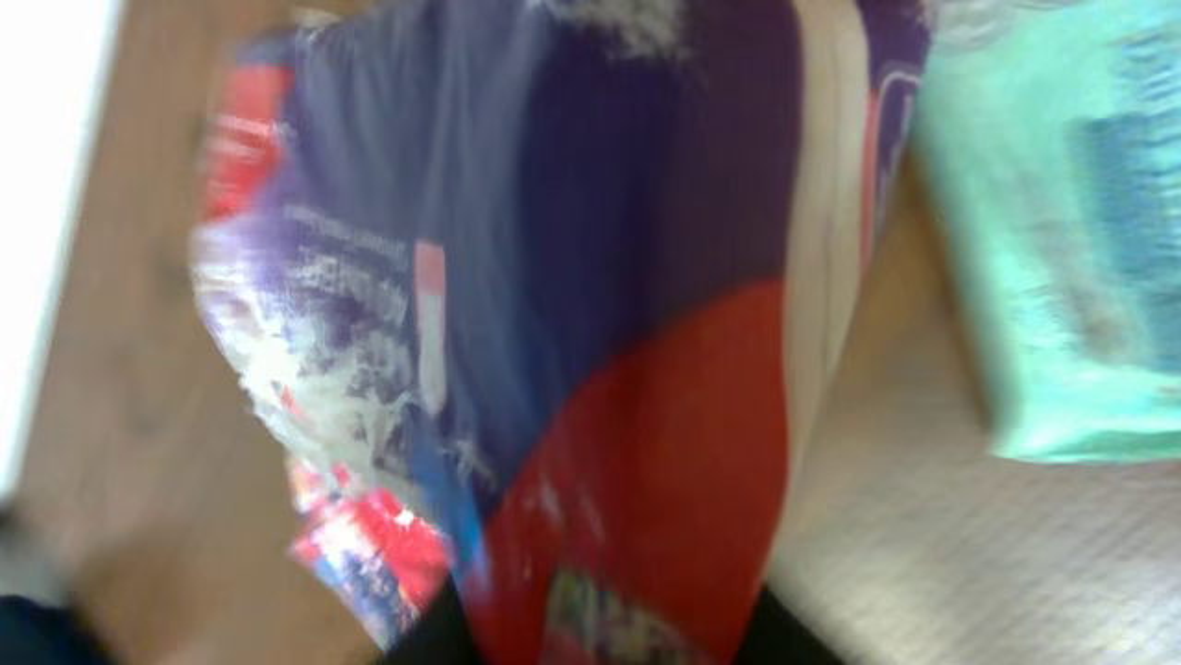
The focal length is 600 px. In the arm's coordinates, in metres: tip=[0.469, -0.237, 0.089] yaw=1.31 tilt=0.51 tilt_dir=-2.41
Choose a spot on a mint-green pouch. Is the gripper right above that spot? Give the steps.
Mint-green pouch: at (1047, 130)
Spot straight below the gripper: (721, 402)
Gap right in the picture ≈ 0.071 m
Gap up in the picture ≈ 0.073 m
Picture right, in the arm's axes = (cos(yaw), sin(yaw)) = (cos(1.31), sin(1.31)) = (0.258, 0.966)
Picture up, in the arm's axes = (-sin(yaw), cos(yaw)) = (-0.966, 0.258)
Move = gap right × picture right + gap up × picture up = 0.071 × (0.258, 0.966) + 0.073 × (-0.966, 0.258) = (-0.052, 0.087) m
New position = tip + move = (0.469, -0.237) + (-0.052, 0.087) = (0.417, -0.150) m
Distance to move = √((-0.052)² + 0.087²) = 0.101 m
Lined up (within 0.02 m)? 0.101 ≥ 0.02, so no
